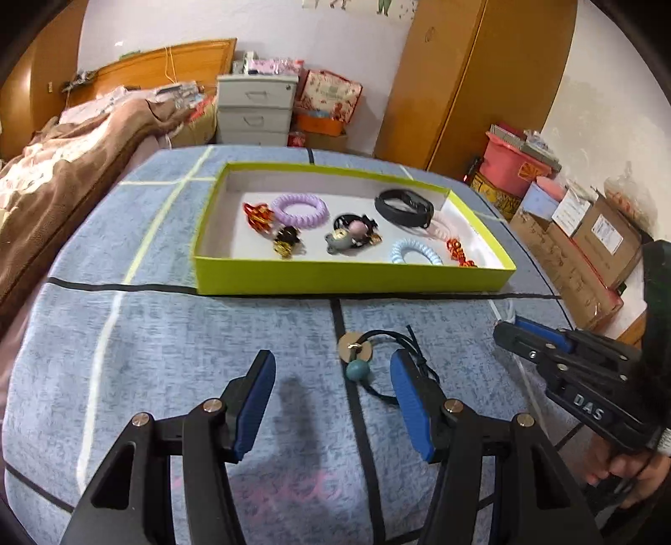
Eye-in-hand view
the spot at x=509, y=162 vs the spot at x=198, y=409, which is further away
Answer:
the spot at x=509, y=162
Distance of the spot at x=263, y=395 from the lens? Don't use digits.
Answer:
ten centimetres
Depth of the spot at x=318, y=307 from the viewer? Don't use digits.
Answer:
seventeen centimetres
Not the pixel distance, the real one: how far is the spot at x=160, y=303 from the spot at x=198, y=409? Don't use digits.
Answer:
ten centimetres
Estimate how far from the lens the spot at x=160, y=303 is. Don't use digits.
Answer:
fourteen centimetres
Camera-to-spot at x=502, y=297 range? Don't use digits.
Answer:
twenty-two centimetres
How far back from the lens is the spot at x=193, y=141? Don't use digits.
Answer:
eighty-five centimetres
